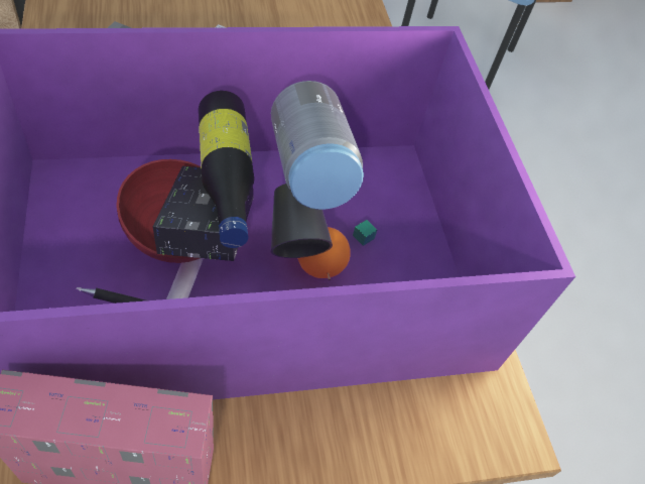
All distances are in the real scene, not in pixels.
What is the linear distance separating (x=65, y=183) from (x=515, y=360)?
66.1 cm

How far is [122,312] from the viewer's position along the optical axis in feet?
1.821

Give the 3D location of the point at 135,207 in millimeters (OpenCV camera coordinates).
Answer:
(-242, -45, 823)

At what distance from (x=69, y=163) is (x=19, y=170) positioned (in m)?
0.090

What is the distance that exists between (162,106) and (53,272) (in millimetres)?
267

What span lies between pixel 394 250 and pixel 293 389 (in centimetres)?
25.7

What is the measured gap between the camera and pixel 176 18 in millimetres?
1153

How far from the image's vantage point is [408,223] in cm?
93.9

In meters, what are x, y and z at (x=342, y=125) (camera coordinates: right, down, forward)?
(0.022, -0.132, 0.731)

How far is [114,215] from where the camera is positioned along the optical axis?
2.882ft

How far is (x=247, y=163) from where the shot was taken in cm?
72.5

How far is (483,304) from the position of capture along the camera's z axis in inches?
25.97

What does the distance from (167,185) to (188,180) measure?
7.9 cm

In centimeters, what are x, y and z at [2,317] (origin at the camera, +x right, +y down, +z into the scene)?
(-27.3, 6.4, 53.7)

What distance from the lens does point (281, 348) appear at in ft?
2.185

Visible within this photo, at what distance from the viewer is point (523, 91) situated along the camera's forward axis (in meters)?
2.635

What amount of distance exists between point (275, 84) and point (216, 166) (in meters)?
0.224

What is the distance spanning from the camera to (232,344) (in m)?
0.640
